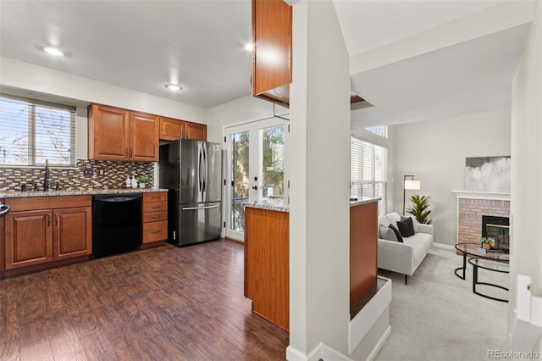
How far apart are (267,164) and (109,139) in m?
2.41

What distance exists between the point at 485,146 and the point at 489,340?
4093 millimetres

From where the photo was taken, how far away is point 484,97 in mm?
2146

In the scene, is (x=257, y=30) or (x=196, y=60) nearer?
(x=257, y=30)

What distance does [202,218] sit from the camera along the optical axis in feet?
13.7

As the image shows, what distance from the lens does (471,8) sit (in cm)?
129

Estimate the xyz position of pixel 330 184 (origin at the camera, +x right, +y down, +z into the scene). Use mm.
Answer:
(390, 25, 1586)

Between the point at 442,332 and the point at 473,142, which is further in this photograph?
the point at 473,142

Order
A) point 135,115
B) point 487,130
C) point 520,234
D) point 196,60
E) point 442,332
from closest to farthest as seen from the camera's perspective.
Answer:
point 520,234 → point 442,332 → point 196,60 → point 135,115 → point 487,130

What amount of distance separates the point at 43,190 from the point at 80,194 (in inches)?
27.6

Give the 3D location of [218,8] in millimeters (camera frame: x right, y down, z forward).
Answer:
(-431, -1418, 2010)

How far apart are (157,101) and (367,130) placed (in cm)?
393

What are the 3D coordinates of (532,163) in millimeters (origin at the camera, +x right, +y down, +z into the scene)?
(1240, -82, 1153)

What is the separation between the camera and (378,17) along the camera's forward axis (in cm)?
153

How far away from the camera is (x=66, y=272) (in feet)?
9.35

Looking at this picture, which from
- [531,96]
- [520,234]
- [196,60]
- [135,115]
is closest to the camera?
[531,96]

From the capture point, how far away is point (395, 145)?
6082mm

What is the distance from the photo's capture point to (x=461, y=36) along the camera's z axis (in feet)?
4.37

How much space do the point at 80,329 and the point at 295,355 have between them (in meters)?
1.55

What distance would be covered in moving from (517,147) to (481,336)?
178 cm

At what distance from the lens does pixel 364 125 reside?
3240 millimetres

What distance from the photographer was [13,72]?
9.39 feet

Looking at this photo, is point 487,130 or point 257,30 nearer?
point 257,30
